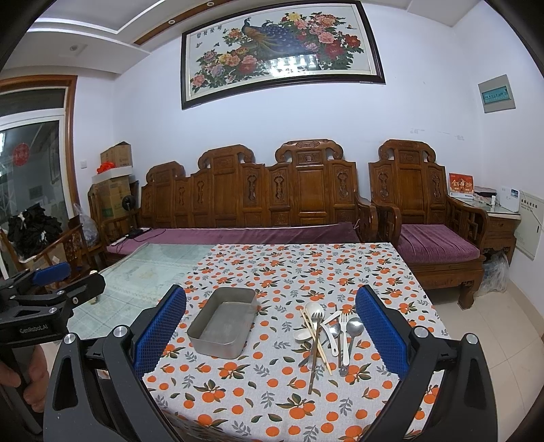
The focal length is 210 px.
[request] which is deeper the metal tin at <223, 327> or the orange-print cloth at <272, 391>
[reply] the metal tin
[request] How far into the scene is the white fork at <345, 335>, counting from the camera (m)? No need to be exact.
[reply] 0.41 m
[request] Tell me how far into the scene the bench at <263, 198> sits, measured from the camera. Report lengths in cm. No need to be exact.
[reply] 163 cm
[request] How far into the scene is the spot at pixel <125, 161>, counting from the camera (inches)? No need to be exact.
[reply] 74 in
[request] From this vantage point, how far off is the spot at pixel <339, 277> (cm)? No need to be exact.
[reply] 66 cm
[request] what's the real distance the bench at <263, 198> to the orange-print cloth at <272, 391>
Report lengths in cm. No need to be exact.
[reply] 144 cm
